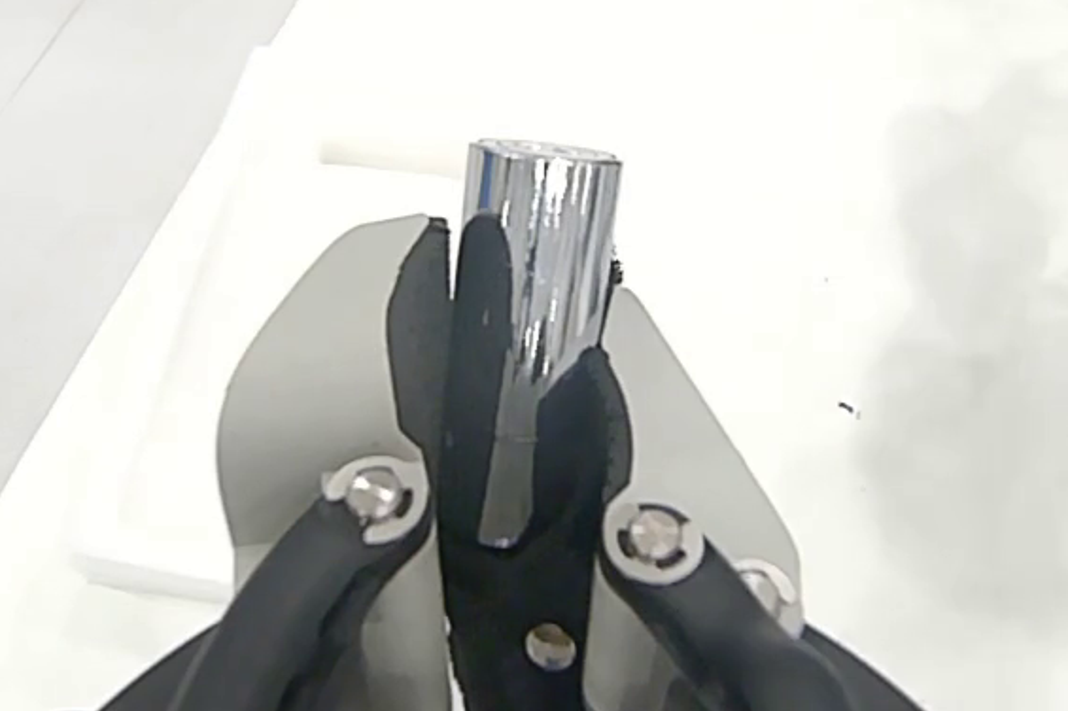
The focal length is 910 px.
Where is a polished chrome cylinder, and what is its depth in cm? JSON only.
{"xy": [549, 197], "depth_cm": 11.4}
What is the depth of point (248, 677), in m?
0.075
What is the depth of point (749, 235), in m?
0.520
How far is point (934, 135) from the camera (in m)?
0.560
